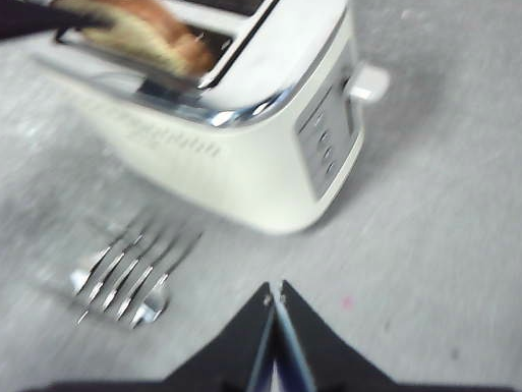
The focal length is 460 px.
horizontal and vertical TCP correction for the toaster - left by 14 millimetres and up by 5 millimetres
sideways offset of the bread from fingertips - left by 86 millimetres
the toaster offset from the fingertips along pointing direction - 182 millimetres
